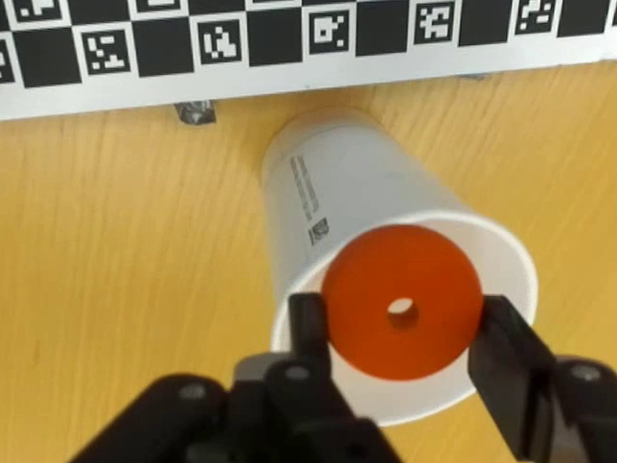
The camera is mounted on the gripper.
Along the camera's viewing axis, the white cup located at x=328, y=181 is 23.6 centimeters out.
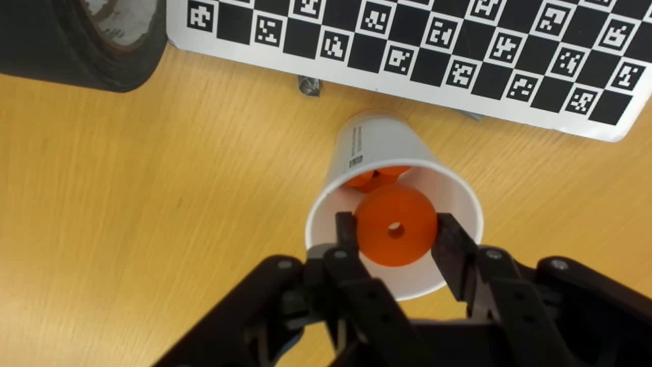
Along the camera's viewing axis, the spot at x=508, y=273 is 11.4 centimeters out.
